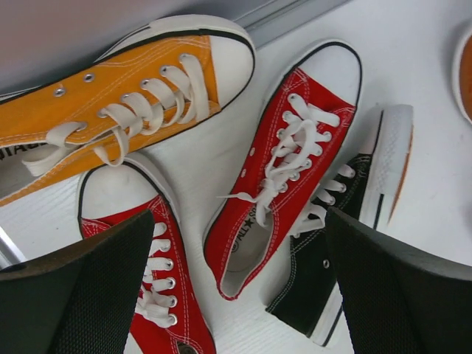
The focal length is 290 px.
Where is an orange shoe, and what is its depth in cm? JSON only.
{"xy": [175, 70], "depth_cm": 19.7}
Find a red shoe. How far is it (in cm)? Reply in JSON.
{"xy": [297, 149], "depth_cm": 25.5}
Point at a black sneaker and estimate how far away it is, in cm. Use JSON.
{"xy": [366, 188], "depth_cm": 25.7}
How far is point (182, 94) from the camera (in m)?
0.207
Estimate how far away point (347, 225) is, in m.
0.116
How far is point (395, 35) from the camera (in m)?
0.304
